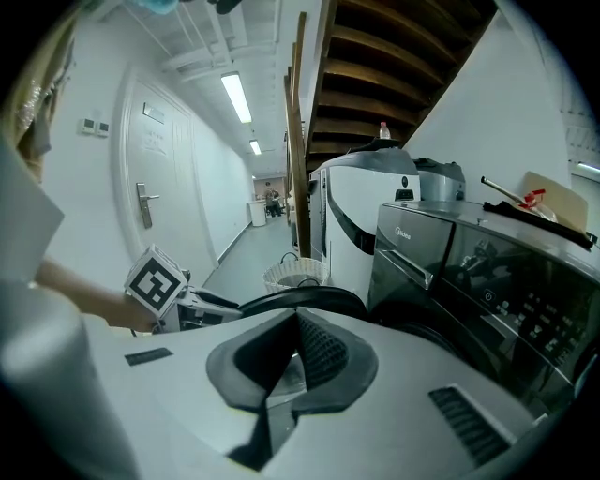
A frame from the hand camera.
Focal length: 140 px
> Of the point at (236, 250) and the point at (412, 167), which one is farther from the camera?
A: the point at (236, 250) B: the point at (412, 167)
A
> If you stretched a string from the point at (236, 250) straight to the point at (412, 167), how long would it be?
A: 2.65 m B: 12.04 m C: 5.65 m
A
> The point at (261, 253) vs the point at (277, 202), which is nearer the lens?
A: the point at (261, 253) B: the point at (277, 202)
A
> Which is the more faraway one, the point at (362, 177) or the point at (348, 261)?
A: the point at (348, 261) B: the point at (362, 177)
A
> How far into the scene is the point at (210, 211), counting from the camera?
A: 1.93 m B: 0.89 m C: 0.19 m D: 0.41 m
A
